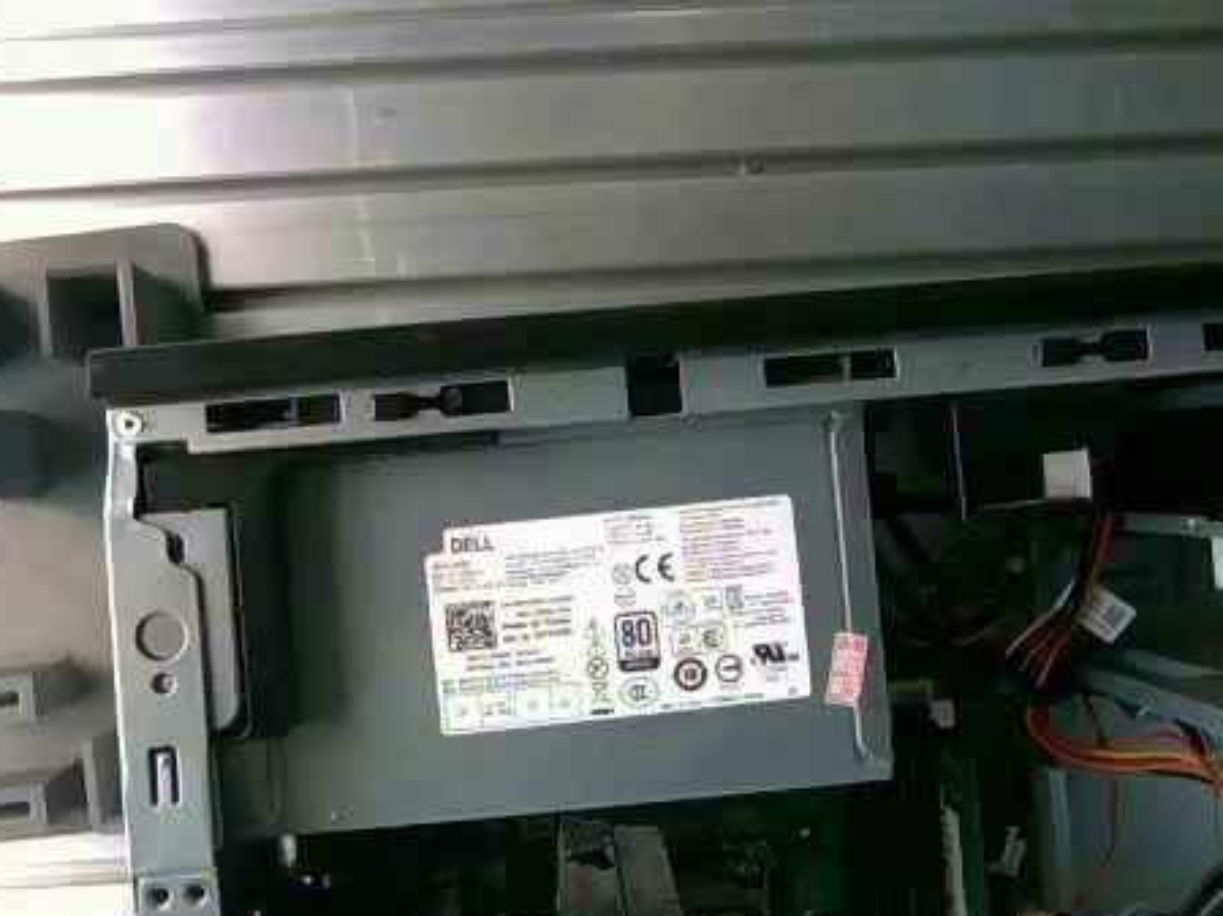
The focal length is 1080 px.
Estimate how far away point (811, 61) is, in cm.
38.8
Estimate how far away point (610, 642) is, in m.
0.223
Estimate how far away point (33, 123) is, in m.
0.382
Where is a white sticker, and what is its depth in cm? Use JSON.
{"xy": [637, 610], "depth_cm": 22.3}
